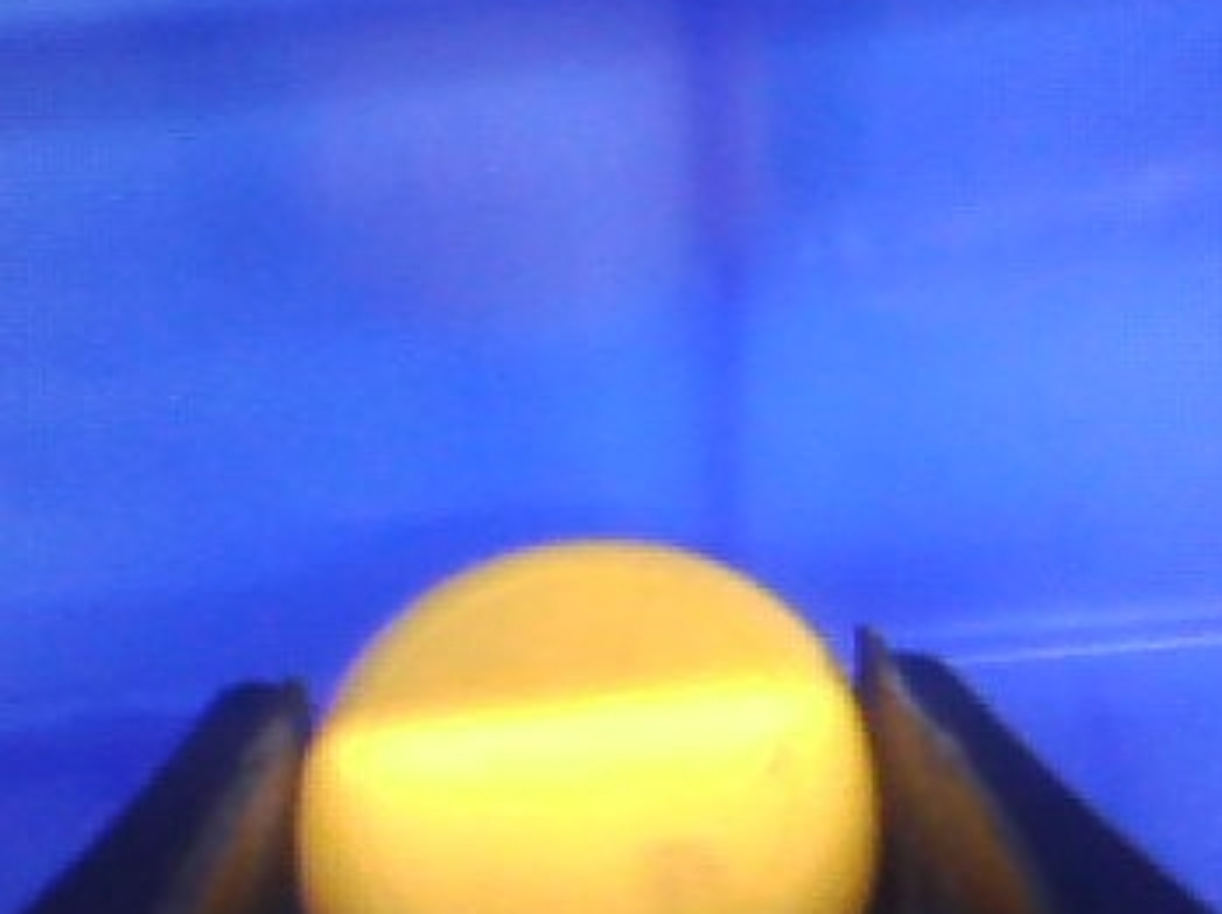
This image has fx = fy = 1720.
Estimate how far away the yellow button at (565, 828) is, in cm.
9.3
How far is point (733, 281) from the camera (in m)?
0.120
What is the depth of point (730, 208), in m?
0.112
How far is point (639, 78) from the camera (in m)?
0.098
